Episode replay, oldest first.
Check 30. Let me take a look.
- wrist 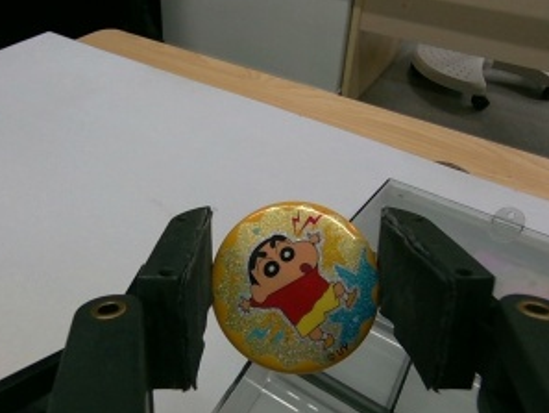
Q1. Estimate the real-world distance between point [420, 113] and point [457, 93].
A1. Going straight from point [420, 113] to point [457, 93] covers 25.6 centimetres.

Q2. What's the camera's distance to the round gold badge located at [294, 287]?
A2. Measured from the camera, the round gold badge located at [294, 287] is 9.0 centimetres away.

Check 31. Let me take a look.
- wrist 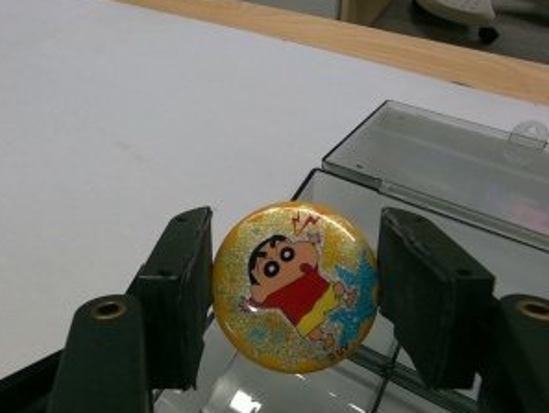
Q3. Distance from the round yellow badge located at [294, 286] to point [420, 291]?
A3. The direct distance between point [420, 291] and the round yellow badge located at [294, 286] works out to 2.7 centimetres.

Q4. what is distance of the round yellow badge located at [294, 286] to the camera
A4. The depth at the round yellow badge located at [294, 286] is 9.0 centimetres.

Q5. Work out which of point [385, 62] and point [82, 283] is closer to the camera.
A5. Of point [385, 62] and point [82, 283], the one in front from the camera's view is point [82, 283].

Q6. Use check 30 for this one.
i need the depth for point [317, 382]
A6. In camera coordinates, point [317, 382] has a depth of 20.2 centimetres.

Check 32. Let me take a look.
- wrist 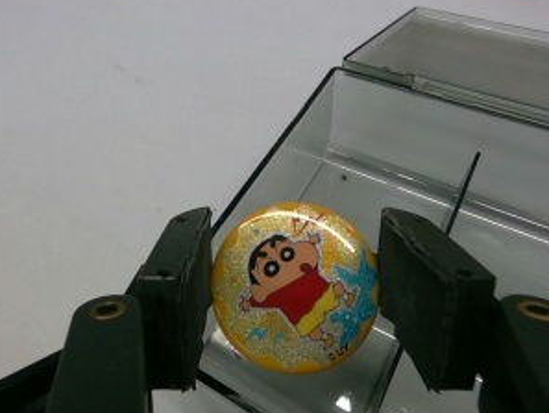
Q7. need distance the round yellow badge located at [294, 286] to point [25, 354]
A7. Point [25, 354] lies at a distance from the round yellow badge located at [294, 286] of about 11.7 centimetres.

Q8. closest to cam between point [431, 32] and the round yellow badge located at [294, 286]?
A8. In this photo, of point [431, 32] and the round yellow badge located at [294, 286], the one closer to the camera is the round yellow badge located at [294, 286].

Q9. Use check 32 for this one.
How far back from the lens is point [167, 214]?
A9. Point [167, 214] sits 17.6 centimetres from the camera.

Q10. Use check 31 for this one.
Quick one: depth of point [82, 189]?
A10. The depth of point [82, 189] is 24.0 centimetres.

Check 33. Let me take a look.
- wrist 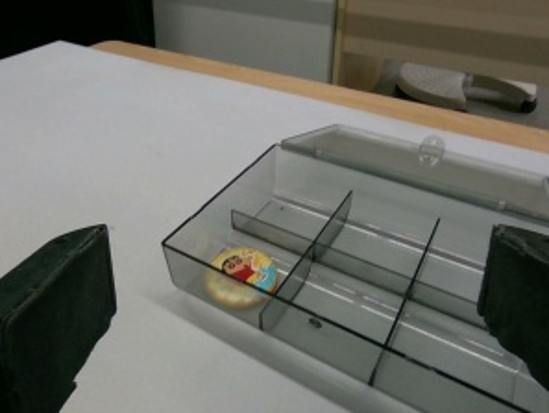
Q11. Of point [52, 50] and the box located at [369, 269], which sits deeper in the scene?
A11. As for point [52, 50] and the box located at [369, 269], the farther away is point [52, 50].

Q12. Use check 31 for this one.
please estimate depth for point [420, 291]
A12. Point [420, 291] lies at roughly 7.7 centimetres from the camera.

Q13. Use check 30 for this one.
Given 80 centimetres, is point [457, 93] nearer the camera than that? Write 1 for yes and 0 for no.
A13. 0

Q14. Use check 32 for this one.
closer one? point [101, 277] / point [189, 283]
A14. Comparing how far point [101, 277] and point [189, 283] are from the camera, the nearer is point [189, 283].

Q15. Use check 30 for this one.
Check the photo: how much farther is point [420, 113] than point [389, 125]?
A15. From the viewpoint, point [420, 113] is farther than point [389, 125] by approximately 117.3 centimetres.

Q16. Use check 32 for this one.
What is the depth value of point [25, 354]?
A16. The distance from the camera to point [25, 354] comes out to 14.3 centimetres.

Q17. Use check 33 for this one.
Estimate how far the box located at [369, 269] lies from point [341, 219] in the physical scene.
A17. Straight-line distance, point [341, 219] to the box located at [369, 269]: 5.2 centimetres.

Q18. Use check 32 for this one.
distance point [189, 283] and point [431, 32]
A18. Going straight from point [189, 283] to point [431, 32] covers 22.4 centimetres.

